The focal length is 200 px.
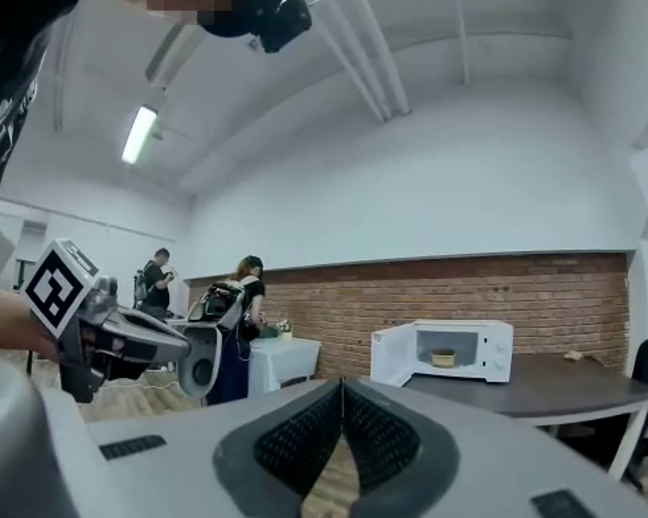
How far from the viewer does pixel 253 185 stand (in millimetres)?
2442

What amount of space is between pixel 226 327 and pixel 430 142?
1957mm

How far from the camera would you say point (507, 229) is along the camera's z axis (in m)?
0.95

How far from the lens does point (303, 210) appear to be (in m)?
1.88

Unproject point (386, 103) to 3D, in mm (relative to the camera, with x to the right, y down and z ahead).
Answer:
(507, -1361, 1466)

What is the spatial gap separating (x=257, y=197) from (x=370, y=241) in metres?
1.57

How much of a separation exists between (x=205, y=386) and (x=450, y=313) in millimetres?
1636

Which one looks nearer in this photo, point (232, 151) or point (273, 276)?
point (273, 276)

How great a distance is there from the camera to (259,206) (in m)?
2.27

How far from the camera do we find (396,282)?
140.7 centimetres

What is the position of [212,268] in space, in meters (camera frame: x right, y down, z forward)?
(-1.568, 0.117, 2.650)

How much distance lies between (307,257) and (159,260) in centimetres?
220.6

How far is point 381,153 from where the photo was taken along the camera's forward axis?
5.067ft

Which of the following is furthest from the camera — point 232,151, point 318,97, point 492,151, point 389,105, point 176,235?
point 176,235

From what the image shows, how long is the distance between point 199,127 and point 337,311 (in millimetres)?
2834

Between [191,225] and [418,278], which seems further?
[191,225]

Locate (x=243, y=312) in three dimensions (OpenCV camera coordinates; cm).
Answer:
(-55.1, 35.7, 129.9)

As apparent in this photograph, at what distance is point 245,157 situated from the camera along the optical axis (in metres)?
2.70

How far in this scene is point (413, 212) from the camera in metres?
1.31

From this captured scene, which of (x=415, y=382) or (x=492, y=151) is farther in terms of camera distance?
(x=492, y=151)

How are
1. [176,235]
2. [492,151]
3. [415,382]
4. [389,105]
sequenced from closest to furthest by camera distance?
[415,382], [492,151], [389,105], [176,235]

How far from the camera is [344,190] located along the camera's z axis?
5.473 feet

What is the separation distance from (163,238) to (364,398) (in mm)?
4225
